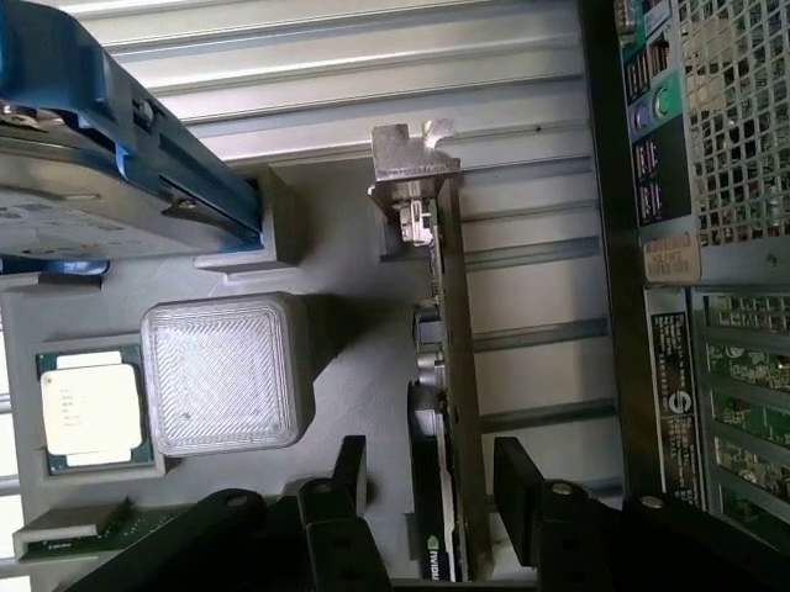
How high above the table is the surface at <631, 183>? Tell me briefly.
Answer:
Its height is 1.9cm.
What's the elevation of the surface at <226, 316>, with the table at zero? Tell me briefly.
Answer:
Its height is 14.7cm.
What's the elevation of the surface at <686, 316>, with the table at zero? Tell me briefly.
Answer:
It's 1.9cm up.
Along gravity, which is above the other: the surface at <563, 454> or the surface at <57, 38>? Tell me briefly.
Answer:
The surface at <57, 38> is higher.
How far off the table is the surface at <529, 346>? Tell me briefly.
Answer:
It's 0.0cm up.
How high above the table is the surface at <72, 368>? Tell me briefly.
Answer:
It's 2.3cm up.
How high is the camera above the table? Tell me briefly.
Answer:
It's 23.3cm up.
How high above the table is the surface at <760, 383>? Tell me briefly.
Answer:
It's 2.0cm up.
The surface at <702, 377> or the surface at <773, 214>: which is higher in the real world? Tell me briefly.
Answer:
The surface at <773, 214> is higher.
